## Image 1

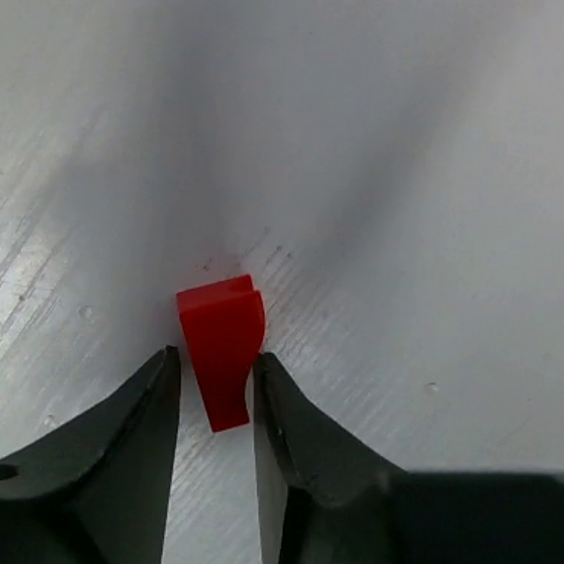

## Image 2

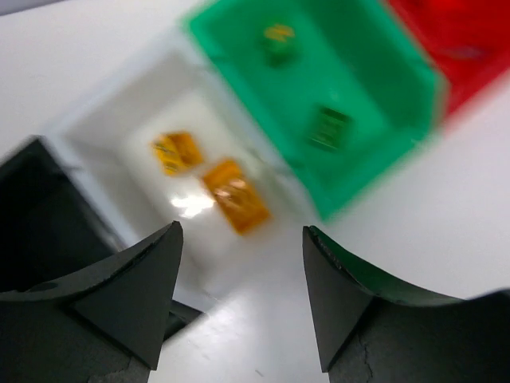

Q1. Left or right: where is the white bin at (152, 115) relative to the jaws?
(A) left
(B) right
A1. A

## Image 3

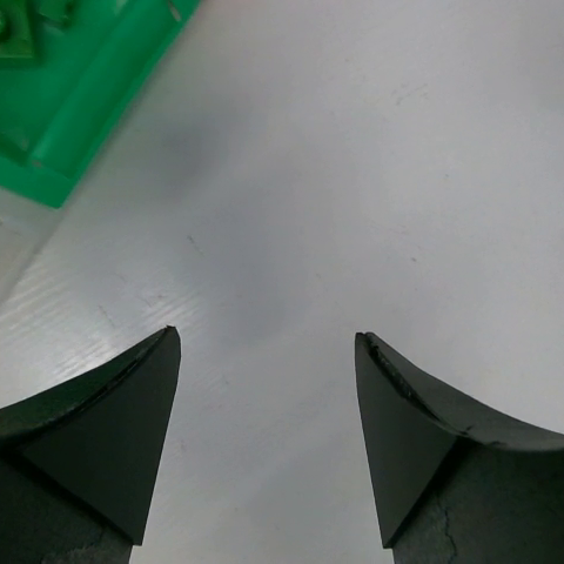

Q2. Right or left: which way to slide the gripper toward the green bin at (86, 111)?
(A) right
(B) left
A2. B

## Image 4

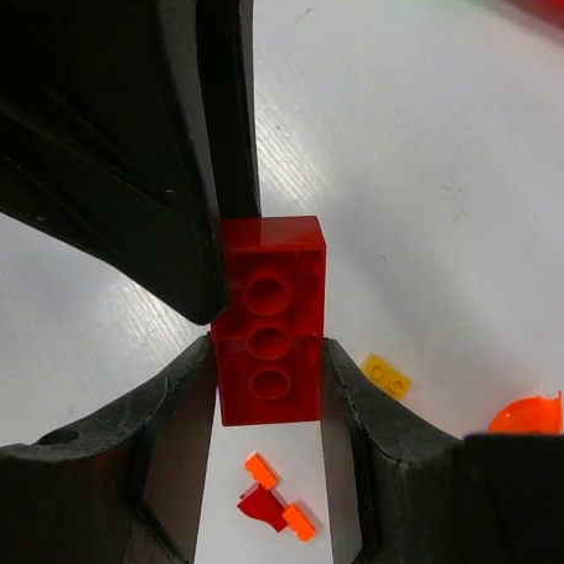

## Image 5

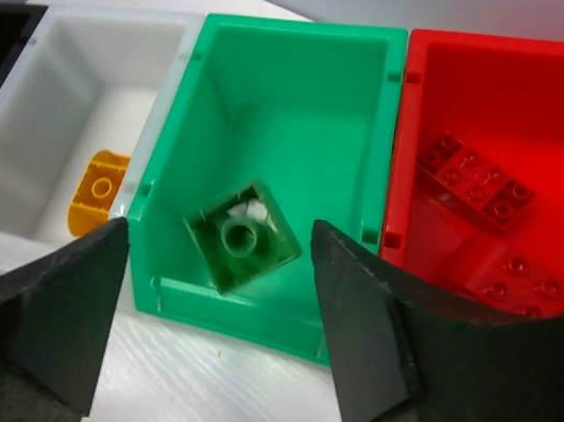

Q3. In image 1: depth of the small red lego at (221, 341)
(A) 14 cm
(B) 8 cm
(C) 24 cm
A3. A

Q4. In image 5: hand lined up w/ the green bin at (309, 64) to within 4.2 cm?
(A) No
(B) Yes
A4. A

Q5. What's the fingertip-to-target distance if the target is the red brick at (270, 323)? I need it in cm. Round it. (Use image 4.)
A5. 2 cm

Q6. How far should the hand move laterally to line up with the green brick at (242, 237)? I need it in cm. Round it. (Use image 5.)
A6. 1 cm to the right

